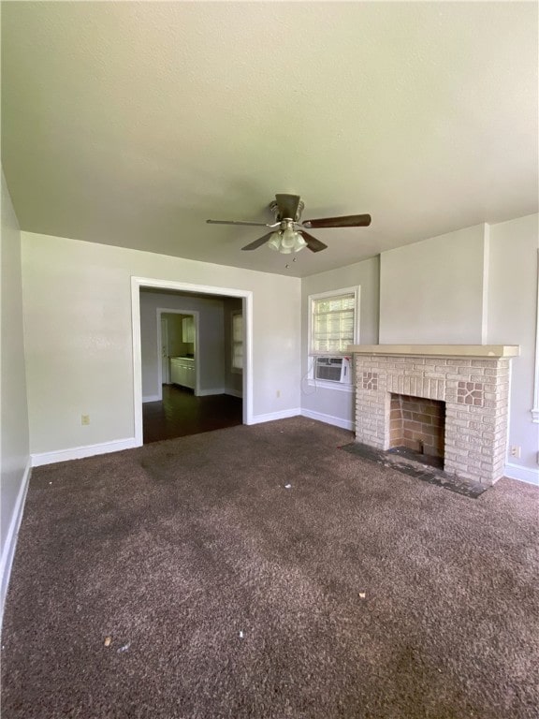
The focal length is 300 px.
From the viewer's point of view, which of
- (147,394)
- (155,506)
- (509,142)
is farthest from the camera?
(147,394)

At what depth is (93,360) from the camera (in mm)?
3457

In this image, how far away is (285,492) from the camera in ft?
8.43

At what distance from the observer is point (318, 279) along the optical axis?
16.0 feet

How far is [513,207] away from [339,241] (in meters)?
1.51

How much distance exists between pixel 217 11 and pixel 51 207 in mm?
2193

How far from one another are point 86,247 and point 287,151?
270 centimetres

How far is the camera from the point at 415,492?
8.39 feet

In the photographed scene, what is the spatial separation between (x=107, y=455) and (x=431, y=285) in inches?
164

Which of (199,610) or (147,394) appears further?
(147,394)

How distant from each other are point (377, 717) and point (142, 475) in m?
2.51

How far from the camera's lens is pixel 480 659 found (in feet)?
4.00

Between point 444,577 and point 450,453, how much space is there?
5.13 feet

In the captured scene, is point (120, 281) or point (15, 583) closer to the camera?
point (15, 583)

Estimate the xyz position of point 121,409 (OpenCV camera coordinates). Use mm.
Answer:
(-1815, 613, 3646)

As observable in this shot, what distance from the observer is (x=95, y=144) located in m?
1.73

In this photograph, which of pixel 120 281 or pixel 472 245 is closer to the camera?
pixel 472 245

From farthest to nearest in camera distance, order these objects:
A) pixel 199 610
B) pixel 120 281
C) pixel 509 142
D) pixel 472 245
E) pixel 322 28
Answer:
pixel 120 281, pixel 472 245, pixel 509 142, pixel 199 610, pixel 322 28

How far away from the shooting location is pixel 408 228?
3012 mm

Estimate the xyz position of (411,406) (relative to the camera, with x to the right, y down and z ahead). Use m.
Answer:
(1.75, 0.58, 3.67)

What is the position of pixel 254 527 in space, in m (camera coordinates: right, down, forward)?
(-0.11, 1.17, 2.08)

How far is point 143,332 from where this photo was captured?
6660mm

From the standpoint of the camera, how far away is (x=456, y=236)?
10.1 feet
